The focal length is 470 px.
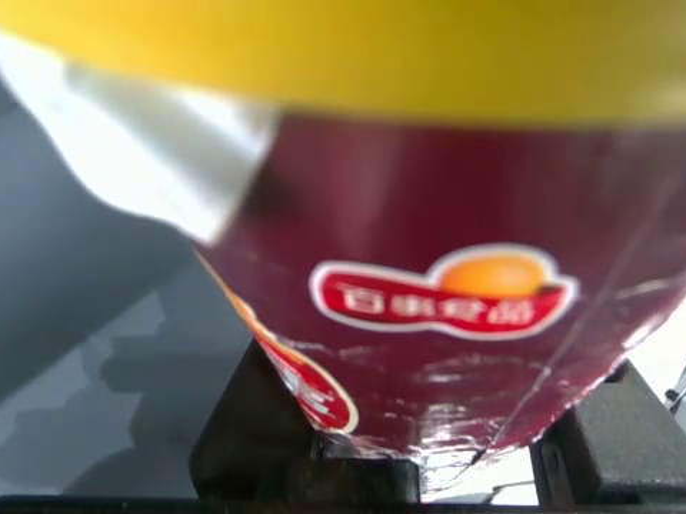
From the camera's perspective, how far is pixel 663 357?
400 mm

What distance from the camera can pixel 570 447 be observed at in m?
0.068

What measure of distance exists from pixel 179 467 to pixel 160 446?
12 millimetres

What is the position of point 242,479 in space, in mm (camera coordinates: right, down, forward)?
(-15, 33, 70)

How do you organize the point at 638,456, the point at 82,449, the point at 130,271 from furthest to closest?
the point at 130,271 > the point at 82,449 > the point at 638,456

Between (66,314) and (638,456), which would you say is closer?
(638,456)

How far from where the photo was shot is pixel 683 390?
0.371 m

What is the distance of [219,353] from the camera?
21.7 centimetres

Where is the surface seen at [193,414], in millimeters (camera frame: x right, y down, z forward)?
(-63, 67, 201)

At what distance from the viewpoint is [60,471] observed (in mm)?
185

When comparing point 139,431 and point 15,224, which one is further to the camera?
point 15,224

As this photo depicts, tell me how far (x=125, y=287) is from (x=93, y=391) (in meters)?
0.050

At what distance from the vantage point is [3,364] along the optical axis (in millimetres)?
203

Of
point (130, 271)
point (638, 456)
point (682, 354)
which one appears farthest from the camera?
point (682, 354)

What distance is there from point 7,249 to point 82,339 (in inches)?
2.41

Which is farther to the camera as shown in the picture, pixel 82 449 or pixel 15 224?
pixel 15 224

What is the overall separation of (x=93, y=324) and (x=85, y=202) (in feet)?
0.234

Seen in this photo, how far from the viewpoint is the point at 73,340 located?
212 millimetres

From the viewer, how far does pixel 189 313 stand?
226 millimetres

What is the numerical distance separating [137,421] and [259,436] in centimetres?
14.8

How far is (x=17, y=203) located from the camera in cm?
24.5

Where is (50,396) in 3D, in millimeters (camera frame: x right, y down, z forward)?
(-119, 57, 199)

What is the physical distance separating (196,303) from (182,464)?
0.073 m
